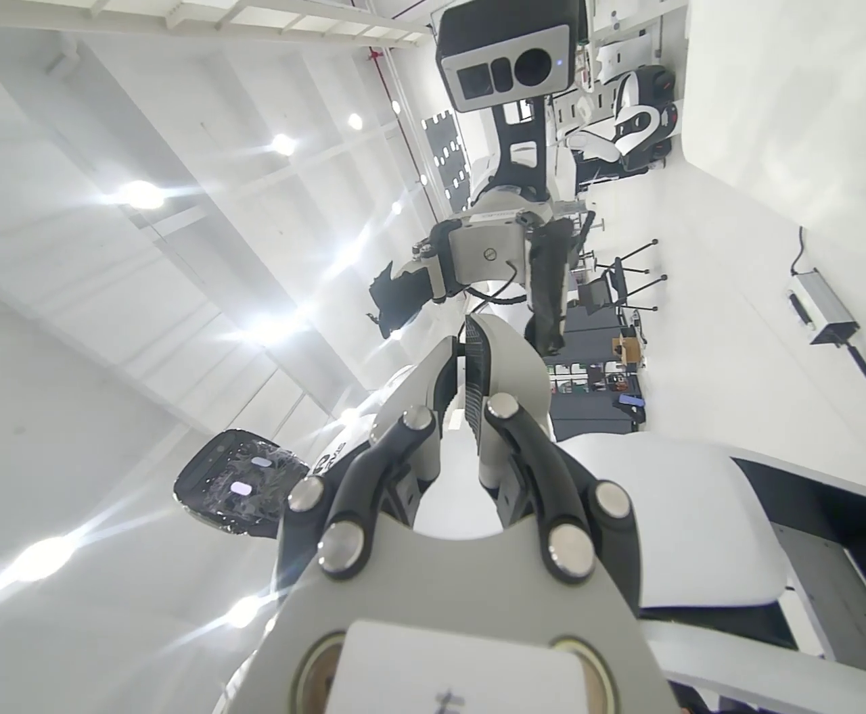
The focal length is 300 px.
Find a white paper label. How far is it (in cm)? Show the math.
Position in the image: (392, 668)
Endpoints: (338, 667), (580, 667)
Size in pixels = 580 - 338 = 242 px
Actual size ≈ 3.7 cm
Distance from the camera = focal length × actual size / size in pixels = 300 × 3.7 / 242 = 4.6 cm
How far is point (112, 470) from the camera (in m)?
3.095
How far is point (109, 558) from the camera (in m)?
2.922
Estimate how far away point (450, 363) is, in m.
0.107
